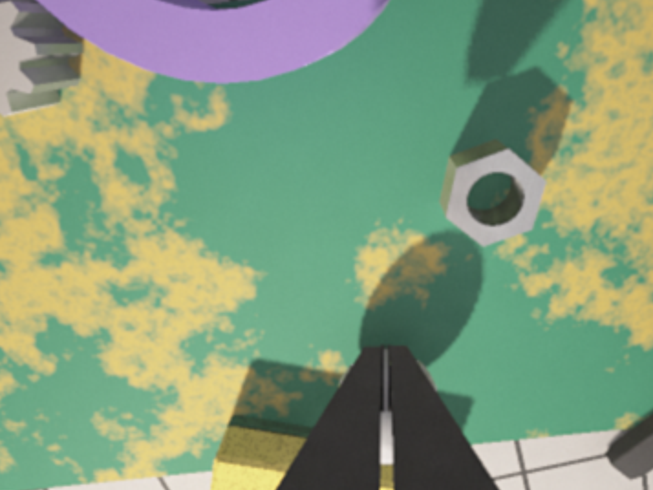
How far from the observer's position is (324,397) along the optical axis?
221 millimetres

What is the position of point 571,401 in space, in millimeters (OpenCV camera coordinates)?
(116, 74, 210)

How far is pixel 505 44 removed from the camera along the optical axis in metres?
0.147

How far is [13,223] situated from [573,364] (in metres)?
0.244

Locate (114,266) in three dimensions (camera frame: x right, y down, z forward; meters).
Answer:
(-0.086, 0.008, 0.200)

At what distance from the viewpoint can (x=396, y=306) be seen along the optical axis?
196 mm

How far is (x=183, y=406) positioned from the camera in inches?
9.06

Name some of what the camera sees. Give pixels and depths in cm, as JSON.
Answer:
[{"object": "nut", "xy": [502, 214], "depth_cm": 16.4}]

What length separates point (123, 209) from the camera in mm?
189

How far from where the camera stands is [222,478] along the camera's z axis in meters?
0.211

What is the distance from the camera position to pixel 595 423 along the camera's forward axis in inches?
8.45

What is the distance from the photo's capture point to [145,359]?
0.721 feet
